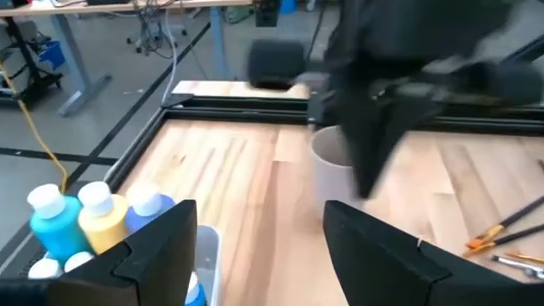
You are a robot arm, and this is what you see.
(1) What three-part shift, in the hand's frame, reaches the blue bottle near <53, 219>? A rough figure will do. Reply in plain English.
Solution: The fingertips will meet the blue bottle near <53, 219> after a gripper-frame move of 18 cm left, 11 cm down and 18 cm forward.
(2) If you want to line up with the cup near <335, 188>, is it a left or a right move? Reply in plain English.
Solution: For alignment with the cup near <335, 188>, the direction of travel is right.
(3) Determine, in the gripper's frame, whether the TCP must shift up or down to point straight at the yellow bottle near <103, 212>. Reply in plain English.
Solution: In gripper coordinates, pointing straight at the yellow bottle near <103, 212> requires the gripper to move down.
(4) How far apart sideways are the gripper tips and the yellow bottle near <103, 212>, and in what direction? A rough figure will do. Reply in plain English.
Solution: The left-right offset of the yellow bottle near <103, 212> with respect to the end effector is 13 cm left.
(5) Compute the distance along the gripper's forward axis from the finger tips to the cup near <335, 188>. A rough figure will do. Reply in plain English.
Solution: Along the gripper's pointing direction, the cup near <335, 188> lies ahead of the fingertips by 26 cm.
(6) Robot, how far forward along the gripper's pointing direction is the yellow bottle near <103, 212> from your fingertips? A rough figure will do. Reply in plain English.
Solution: The gripper's remaining advance to be level with the yellow bottle near <103, 212> is 18 cm.
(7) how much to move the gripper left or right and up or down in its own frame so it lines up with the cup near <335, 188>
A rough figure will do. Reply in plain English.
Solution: To center the cup near <335, 188> on the tool axis, the gripper moves 11 cm right and 11 cm down.
